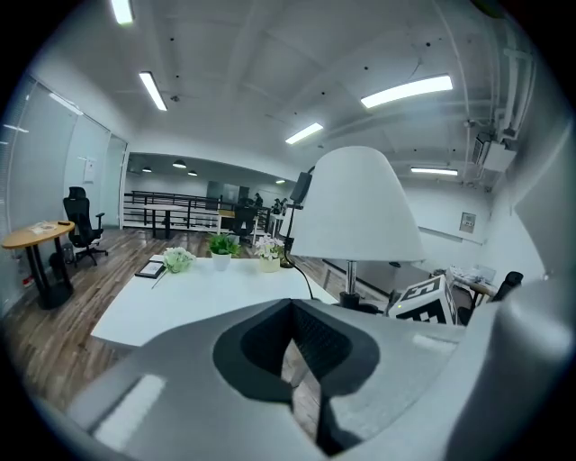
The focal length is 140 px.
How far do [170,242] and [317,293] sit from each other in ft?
10.585

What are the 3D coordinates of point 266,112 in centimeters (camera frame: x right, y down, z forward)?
(-54.7, -291.6, 263.4)

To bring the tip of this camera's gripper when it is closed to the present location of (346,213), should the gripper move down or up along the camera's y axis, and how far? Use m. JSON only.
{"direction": "up", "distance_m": 0.075}

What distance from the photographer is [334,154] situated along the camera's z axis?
0.581 ft

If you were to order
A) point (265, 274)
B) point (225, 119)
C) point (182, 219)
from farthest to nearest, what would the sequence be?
point (182, 219), point (225, 119), point (265, 274)

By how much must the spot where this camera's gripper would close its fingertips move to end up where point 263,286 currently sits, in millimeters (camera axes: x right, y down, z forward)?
(-128, 197, 482)

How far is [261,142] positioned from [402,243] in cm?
434.2

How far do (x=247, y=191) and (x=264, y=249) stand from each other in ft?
13.950

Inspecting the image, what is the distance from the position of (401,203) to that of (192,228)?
4.538m

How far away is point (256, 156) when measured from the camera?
3590mm

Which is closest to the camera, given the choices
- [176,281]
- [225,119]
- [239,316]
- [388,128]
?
[239,316]

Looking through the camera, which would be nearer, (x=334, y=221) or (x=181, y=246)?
(x=334, y=221)

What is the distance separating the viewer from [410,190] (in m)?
3.662

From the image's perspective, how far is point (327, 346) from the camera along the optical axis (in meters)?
0.063

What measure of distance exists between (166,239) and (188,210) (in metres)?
1.150

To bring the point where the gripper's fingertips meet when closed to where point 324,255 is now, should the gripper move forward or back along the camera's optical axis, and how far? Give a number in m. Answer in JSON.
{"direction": "forward", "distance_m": 0.032}

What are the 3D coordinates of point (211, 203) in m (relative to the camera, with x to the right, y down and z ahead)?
(-2.437, -0.912, 3.838)

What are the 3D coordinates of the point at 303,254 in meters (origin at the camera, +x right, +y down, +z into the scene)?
(0.017, 0.026, 0.160)

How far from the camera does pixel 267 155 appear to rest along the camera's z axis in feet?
12.211

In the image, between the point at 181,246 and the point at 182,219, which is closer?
the point at 181,246

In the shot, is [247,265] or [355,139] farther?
[355,139]

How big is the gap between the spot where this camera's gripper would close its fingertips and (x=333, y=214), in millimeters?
97

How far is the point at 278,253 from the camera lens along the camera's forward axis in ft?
2.399

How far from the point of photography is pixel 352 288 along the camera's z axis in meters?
0.197

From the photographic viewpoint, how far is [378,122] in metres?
2.090

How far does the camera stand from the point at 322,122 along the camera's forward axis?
2.779 meters

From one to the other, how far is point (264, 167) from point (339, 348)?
434.0 centimetres
